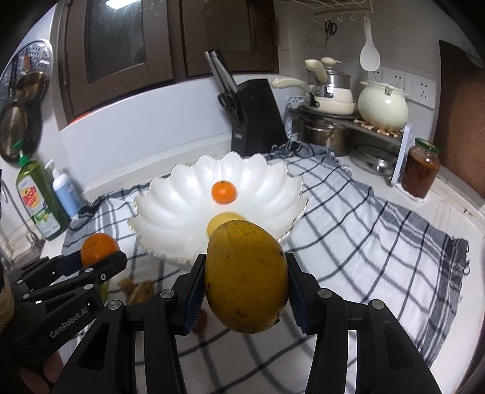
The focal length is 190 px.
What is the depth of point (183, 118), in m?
0.474
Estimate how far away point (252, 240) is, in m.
0.103
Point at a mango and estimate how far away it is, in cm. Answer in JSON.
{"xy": [246, 276], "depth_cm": 8.5}
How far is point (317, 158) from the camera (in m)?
0.493
